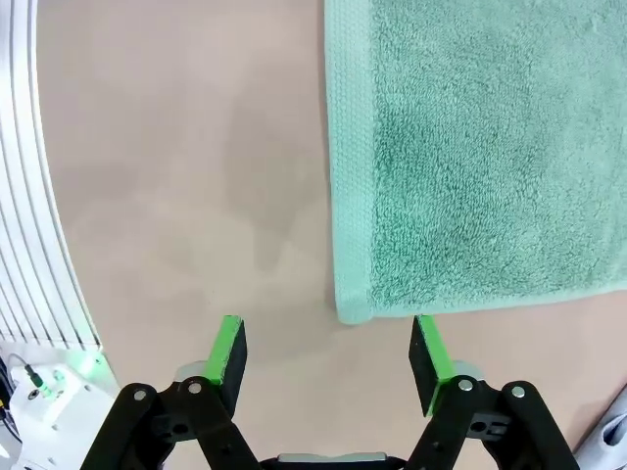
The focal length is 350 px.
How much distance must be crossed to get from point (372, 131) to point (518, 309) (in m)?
0.135

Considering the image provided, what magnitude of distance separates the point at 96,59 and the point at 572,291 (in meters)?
0.293

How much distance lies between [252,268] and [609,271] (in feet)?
0.739

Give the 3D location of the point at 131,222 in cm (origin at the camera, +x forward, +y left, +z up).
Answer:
(16.0, 9.1, 1.0)

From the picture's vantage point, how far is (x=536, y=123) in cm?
14.1

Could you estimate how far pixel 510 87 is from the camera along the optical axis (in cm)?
13.5

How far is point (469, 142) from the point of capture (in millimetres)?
146

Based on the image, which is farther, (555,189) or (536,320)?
(536,320)

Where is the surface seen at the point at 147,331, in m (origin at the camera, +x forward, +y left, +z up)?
(0.186, 0.098, -0.051)

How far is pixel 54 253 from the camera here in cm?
31.9

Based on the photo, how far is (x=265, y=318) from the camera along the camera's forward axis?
0.182 meters

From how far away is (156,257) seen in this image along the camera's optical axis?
0.167m

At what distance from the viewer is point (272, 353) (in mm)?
192

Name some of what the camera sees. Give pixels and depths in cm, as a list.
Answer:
- towel [480,147]: 14.7 cm

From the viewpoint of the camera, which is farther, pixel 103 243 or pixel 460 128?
pixel 103 243

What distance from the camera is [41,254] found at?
31.9 centimetres

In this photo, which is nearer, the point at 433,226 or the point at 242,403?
the point at 433,226

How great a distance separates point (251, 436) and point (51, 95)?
247 mm
